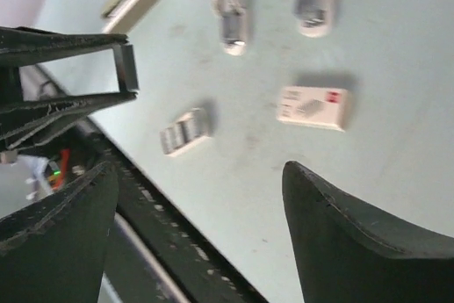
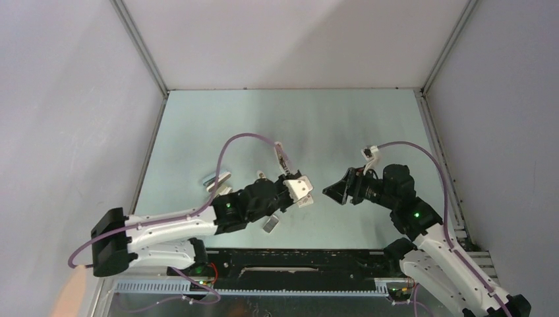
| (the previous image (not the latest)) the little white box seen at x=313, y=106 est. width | 3.1 cm |
